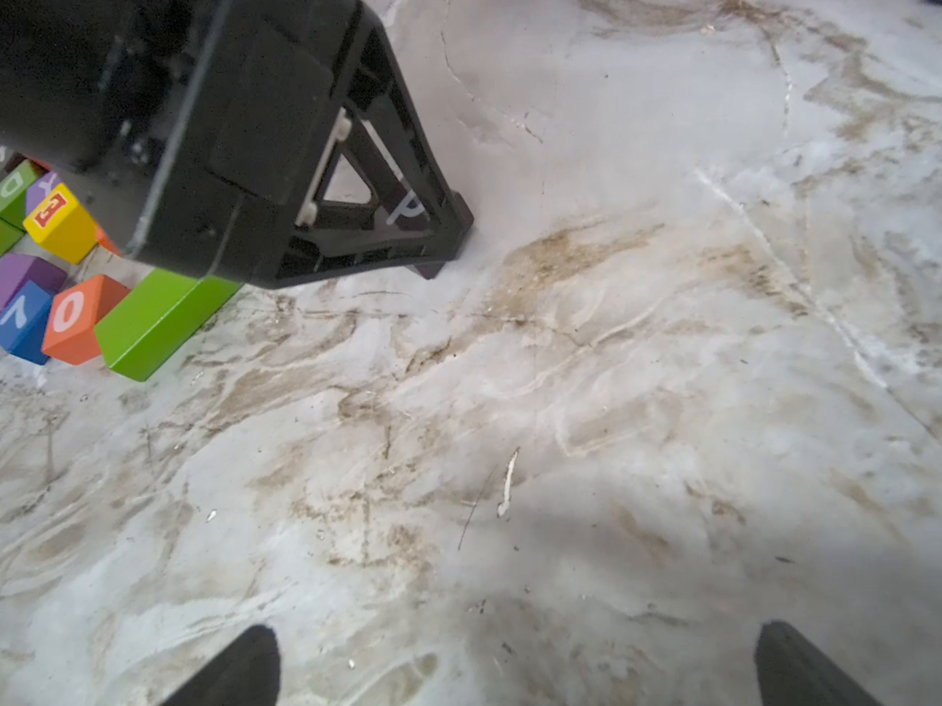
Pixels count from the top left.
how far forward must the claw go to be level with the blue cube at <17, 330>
It's 14.9 cm.
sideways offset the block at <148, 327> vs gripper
It comes to 15.4 cm to the left.
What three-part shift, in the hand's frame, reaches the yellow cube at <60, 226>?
Move the gripper 23.8 cm to the left, 3.7 cm up and 19.2 cm forward.
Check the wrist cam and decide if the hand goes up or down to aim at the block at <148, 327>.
The gripper should go up.
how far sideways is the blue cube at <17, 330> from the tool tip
Should be 23.7 cm to the left.
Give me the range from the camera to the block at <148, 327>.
About 20.1 cm.
